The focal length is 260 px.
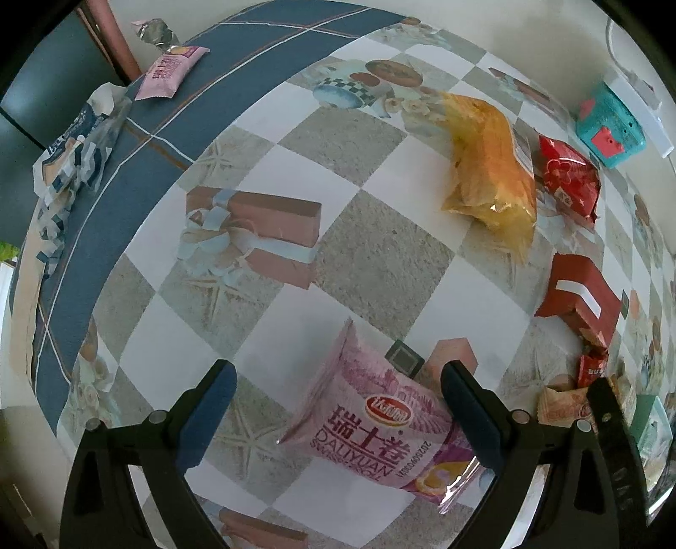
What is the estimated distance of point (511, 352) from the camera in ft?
0.41

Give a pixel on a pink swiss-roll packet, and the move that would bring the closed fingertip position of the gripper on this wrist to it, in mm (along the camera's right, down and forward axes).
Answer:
(380,427), offset (17, 17, -44)

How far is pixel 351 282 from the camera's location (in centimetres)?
13.1

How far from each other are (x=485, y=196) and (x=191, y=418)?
0.15 metres

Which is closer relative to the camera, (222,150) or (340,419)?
(340,419)

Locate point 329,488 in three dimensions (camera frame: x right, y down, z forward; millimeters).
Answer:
(-4, 107, 111)

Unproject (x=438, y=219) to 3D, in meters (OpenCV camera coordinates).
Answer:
(0.059, -0.041, 0.137)

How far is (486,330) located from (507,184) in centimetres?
7.9

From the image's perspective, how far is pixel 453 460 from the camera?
8.2cm

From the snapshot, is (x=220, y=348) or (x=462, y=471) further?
(x=220, y=348)

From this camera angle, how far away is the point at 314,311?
0.13 metres

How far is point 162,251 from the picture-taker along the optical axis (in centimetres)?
13.5

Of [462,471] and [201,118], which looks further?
[201,118]

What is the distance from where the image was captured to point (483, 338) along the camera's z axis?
125mm

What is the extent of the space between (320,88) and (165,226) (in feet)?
0.50

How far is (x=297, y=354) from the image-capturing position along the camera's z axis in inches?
4.91

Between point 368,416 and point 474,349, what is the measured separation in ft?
0.24

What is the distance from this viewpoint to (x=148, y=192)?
0.471 ft
